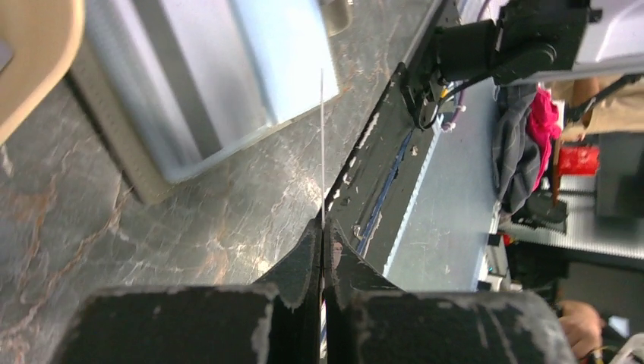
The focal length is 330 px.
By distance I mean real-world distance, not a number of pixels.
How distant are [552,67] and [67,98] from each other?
383mm

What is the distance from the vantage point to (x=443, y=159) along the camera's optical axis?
45.2cm

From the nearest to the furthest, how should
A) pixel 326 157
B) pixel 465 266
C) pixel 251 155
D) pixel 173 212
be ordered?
pixel 173 212
pixel 251 155
pixel 326 157
pixel 465 266

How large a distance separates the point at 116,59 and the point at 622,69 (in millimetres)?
406

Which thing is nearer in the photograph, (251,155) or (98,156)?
(98,156)

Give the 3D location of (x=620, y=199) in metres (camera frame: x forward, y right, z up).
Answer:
(2.996, 2.704, -0.154)

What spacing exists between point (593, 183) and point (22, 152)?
400.7 cm

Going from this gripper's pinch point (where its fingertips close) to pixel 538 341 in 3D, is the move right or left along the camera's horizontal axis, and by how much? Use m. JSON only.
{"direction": "right", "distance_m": 0.021}

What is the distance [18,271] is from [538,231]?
388.4 cm

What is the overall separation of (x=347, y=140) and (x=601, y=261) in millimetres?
3801

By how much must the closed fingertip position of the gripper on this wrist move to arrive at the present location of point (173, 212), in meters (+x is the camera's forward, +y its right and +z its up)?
(0.008, -0.072, 0.004)

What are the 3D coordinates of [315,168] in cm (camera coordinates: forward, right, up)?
(24.0, -0.9, 1.1)

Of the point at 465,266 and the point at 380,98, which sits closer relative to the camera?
the point at 380,98

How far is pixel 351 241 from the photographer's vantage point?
0.283 meters

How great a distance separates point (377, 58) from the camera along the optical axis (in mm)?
300

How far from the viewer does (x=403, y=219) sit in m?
0.357

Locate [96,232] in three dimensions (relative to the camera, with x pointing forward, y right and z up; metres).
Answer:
(0.132, -0.094, -0.020)

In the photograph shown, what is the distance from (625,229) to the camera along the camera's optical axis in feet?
9.715

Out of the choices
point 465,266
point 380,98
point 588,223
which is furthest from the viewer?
point 588,223

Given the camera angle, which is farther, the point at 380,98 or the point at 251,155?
the point at 380,98

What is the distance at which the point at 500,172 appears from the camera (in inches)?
27.76

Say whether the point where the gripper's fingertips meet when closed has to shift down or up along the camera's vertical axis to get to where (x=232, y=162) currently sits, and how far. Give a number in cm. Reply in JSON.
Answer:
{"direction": "up", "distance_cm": 3.0}

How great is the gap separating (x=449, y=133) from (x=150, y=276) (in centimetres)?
41.7

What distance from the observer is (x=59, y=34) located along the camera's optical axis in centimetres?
8.9

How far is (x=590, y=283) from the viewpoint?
304.1 centimetres

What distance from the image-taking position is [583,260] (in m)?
3.081

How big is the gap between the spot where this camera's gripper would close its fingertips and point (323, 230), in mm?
24
